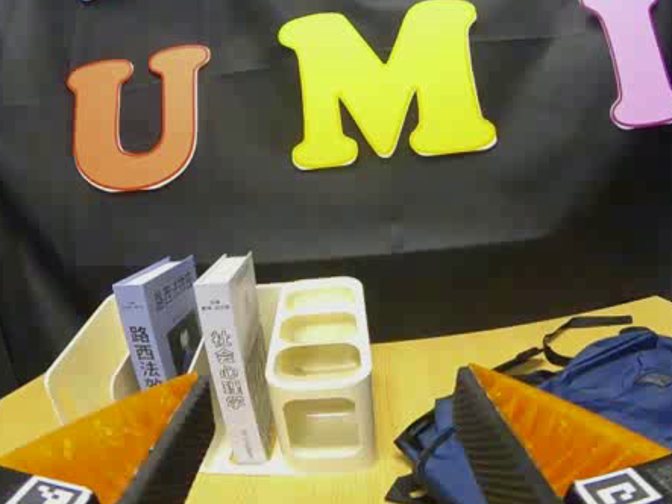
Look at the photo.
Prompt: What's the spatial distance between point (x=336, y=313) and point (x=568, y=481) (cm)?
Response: about 45.7 centimeters

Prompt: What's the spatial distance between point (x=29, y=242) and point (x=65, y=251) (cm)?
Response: about 10.1 centimeters

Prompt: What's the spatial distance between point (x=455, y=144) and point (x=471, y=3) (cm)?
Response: about 28.4 centimeters

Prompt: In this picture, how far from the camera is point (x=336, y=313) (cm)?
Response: about 53.9 centimeters

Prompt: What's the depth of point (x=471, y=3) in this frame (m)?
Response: about 0.686 meters

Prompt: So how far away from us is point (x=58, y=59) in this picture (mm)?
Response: about 776 millimeters

